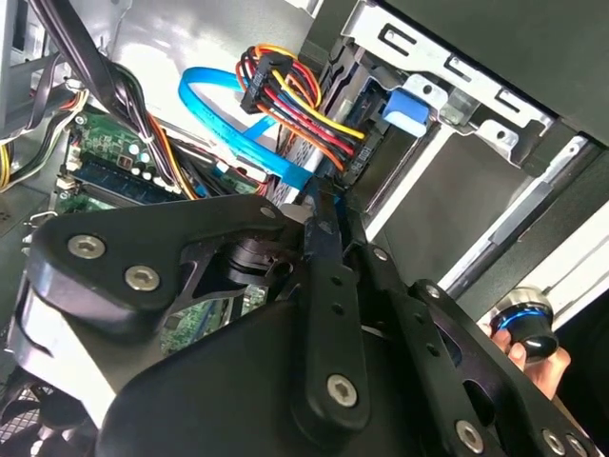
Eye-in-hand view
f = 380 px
Comparing how far the point at x=403, y=228 and the point at x=513, y=69 are from the camera, the nearer is the point at x=513, y=69.
Comparing how far the point at x=492, y=248 and the point at x=138, y=362 are from the camera, the nearer is the point at x=138, y=362.
Comparing how far the point at x=284, y=169 and the point at x=193, y=258 are from the camera, the nearer is the point at x=193, y=258.
The z-distance from the camera to the point at x=504, y=410 is 8.9 cm.
The actual distance between the point at x=504, y=410 and the point at x=138, y=362 is close to 8.2 cm.
Between the point at x=284, y=169 and the point at x=492, y=248, the distance is 9.5 cm.
